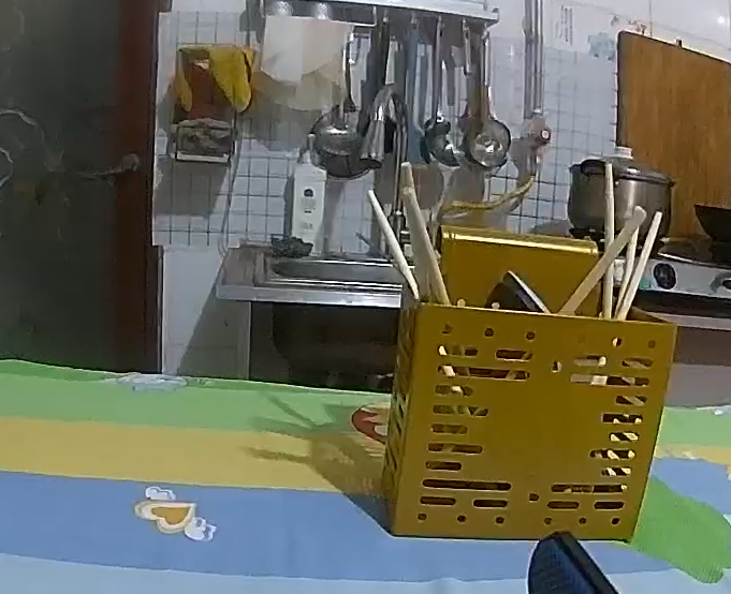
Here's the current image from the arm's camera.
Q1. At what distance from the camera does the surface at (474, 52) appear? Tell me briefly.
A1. 158 centimeters from the camera.

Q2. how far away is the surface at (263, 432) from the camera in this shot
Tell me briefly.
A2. Looks like 48 centimeters.

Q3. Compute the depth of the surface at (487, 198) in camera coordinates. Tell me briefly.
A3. Looks like 165 centimeters.

